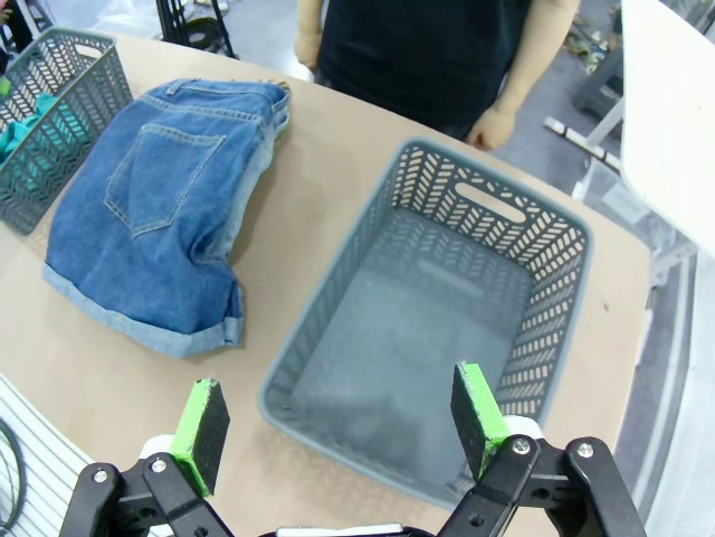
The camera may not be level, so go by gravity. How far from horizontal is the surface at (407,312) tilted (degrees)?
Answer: ~1°
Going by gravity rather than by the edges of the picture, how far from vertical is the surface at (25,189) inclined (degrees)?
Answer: ~4°
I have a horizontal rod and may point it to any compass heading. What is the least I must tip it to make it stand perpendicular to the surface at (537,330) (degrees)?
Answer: ~1°
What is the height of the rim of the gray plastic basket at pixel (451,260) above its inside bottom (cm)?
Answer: ~12 centimeters
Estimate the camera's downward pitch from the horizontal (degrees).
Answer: ~67°
